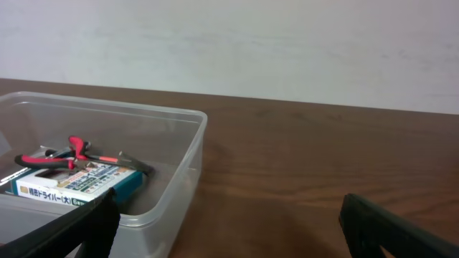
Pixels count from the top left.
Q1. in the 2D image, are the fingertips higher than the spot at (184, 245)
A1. Yep

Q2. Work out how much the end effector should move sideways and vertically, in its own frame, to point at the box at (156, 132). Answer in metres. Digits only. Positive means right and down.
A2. [-0.105, 0.078]

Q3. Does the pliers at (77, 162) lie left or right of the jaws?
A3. left

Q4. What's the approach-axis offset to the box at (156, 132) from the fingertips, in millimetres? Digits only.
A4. 236

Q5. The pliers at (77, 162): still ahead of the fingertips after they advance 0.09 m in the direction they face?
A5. Yep

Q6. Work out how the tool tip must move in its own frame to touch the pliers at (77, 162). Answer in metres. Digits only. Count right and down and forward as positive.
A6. [-0.207, 0.103, 0.195]

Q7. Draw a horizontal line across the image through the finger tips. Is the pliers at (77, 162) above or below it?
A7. Above

